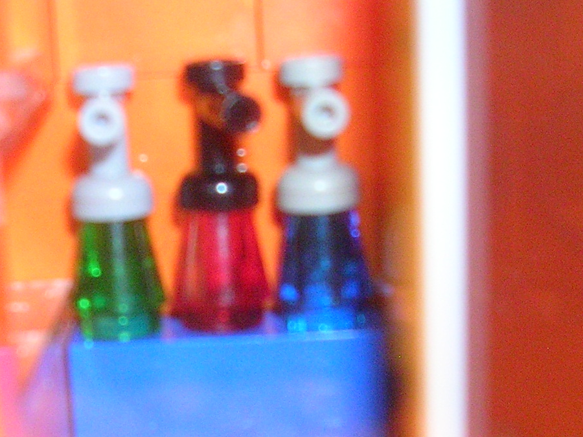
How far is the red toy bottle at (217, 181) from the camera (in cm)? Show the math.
Edge pixels: (230, 61), (218, 332)
True size: about 2.1 cm
Apparent size = sqrt((230 - 218)^2 + (332 - 61)^2) = 271 px
Focal length: about 1450 px
Distance = focal length * true size / apparent size = 1450 * 2.1 / 271 = 11.2 cm
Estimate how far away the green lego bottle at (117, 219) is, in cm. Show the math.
Edge pixels: (114, 64), (119, 341)
True size: about 2.2 cm
Apparent size = sqrt((119 - 114)^2 + (341 - 64)^2) = 277 px
Distance = focal length * true size / apparent size = 1450 * 2.2 / 277 = 11.5 cm
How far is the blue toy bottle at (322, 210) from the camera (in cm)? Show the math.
Edge pixels: (292, 58), (330, 330)
True size: about 2.1 cm
Apparent size = sqrt((330 - 292)^2 + (330 - 58)^2) = 275 px
Distance = focal length * true size / apparent size = 1450 * 2.1 / 275 = 11.1 cm
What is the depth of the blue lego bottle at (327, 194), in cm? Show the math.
Edge pixels: (292, 58), (332, 330)
True size: about 2.1 cm
Apparent size = sqrt((332 - 292)^2 + (330 - 58)^2) = 275 px
Distance = focal length * true size / apparent size = 1450 * 2.1 / 275 = 11.1 cm
